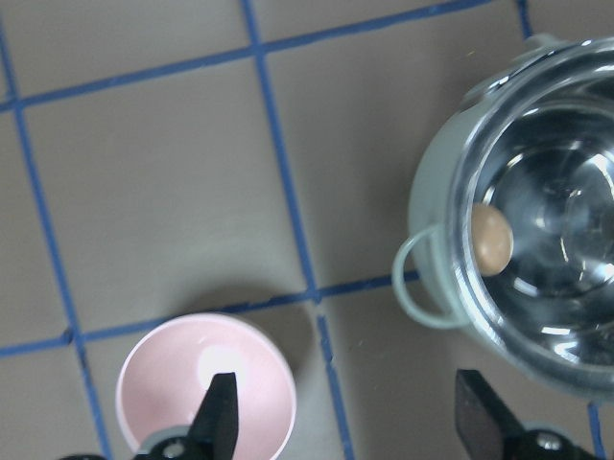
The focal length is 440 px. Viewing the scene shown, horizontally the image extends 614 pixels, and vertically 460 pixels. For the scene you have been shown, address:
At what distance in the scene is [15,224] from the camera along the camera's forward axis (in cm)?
45.0

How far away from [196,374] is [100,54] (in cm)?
32.4

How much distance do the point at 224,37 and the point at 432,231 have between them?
0.898 feet

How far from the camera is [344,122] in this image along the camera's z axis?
432 mm

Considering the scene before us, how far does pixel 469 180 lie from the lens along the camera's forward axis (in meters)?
0.303

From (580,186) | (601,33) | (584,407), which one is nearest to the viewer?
(580,186)

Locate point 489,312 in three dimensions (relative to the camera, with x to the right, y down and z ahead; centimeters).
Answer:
(12.3, 5.6, 30.5)

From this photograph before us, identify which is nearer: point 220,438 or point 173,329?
point 220,438

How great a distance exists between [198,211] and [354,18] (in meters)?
0.239

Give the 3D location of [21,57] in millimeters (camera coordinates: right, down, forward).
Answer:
(-282, -170, 433)

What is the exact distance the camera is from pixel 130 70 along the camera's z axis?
43.2cm

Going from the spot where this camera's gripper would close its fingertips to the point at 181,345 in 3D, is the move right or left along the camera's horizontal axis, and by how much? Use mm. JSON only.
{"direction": "left", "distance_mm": 132}

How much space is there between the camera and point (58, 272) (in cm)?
45.3

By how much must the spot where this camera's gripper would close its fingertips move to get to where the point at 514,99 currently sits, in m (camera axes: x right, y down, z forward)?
(0.126, -0.147, 0.140)

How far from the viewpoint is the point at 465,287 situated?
12.02 inches

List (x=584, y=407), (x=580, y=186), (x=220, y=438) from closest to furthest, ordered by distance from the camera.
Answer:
(x=220, y=438) → (x=580, y=186) → (x=584, y=407)

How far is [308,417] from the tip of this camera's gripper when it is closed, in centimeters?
32.9

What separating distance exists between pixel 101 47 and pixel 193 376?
330 millimetres

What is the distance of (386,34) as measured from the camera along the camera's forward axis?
0.423 metres

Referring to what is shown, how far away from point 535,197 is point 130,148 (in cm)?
38.3

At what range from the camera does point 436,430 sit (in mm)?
458

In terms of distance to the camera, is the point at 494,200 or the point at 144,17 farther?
the point at 144,17

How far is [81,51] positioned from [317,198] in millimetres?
270

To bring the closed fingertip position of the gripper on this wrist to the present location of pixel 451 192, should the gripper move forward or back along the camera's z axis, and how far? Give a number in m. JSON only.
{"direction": "forward", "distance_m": 0.147}

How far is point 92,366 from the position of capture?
0.462 m

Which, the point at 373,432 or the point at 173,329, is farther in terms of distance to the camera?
the point at 373,432

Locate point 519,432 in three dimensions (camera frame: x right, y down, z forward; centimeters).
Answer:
(5.3, 5.1, 11.3)
